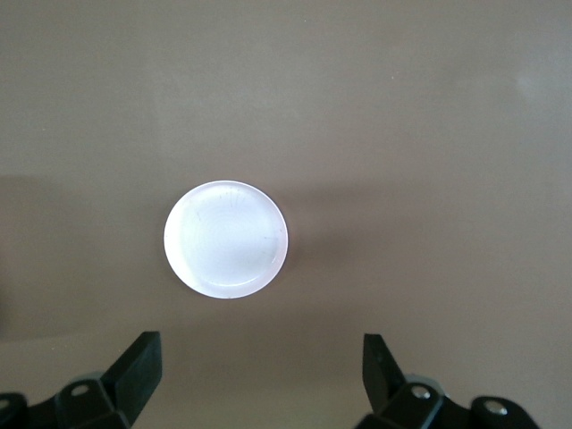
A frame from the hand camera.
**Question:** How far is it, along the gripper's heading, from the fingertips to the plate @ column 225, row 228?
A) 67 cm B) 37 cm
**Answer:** B

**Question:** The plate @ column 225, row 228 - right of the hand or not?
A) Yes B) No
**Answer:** B

